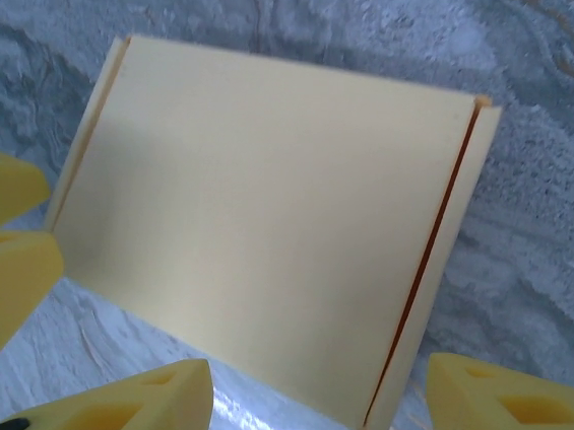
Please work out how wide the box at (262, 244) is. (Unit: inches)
4.0
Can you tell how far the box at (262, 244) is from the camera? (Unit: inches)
5.0
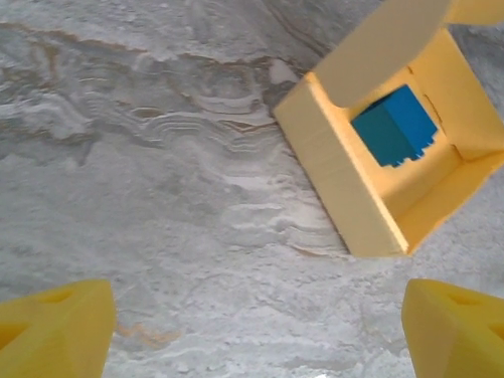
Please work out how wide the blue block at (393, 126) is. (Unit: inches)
1.7
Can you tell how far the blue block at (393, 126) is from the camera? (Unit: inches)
9.7
